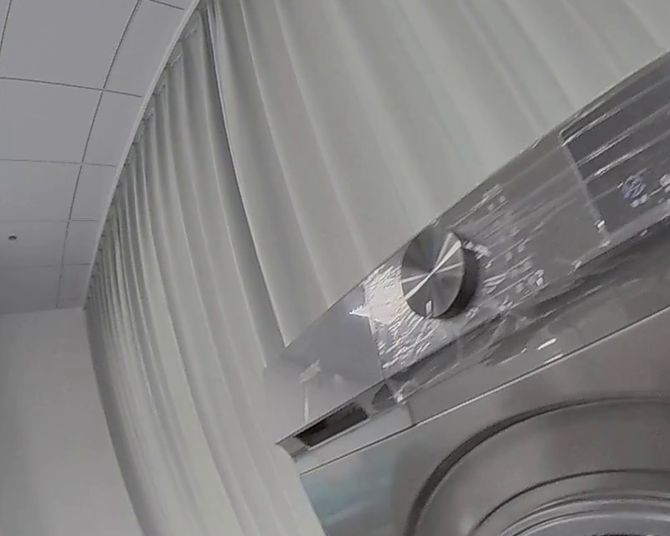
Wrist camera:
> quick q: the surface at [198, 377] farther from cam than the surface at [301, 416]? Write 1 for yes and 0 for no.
1
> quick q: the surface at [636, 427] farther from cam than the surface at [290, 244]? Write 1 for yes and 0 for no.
0
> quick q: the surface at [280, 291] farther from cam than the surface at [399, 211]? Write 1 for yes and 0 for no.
1
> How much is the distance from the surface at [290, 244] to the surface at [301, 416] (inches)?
38.1 in
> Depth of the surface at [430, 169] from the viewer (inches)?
Depth: 38.0 in.
